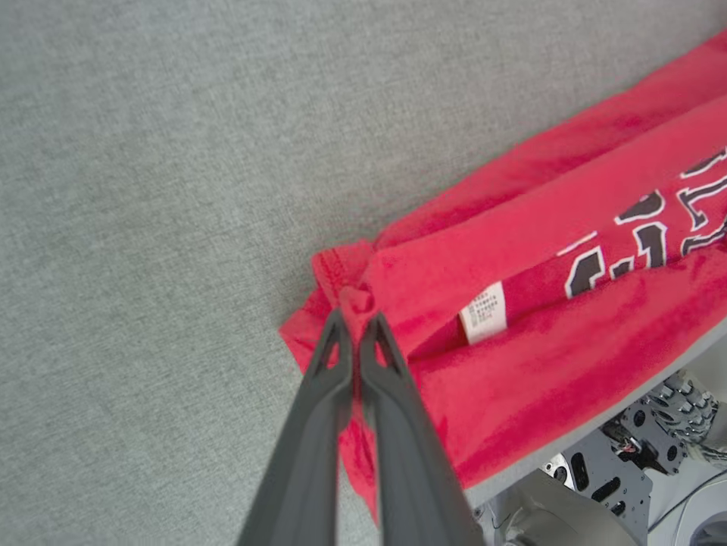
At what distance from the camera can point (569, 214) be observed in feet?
0.519

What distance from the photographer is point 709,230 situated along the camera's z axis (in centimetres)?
21.6

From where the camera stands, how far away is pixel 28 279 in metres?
0.122

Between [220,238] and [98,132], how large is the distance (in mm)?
56

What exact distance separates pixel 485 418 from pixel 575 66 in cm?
16.2

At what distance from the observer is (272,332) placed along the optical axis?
0.474ft

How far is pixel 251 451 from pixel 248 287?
0.065 meters

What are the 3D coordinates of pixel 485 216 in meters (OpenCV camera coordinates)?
(0.047, -0.022, 0.146)

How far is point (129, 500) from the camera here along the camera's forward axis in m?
0.136

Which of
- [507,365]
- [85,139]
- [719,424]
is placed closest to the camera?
[85,139]

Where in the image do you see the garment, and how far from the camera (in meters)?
(544, 251), 0.160 meters

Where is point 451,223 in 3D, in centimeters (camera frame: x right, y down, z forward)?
(3.5, -2.0, 15.3)

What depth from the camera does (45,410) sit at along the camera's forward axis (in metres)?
0.125

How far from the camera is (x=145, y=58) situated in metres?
0.126

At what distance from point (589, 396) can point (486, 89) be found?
149 millimetres

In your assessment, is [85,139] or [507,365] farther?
[507,365]

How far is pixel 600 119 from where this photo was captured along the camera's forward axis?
174 mm

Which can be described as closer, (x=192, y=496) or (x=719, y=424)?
(x=192, y=496)
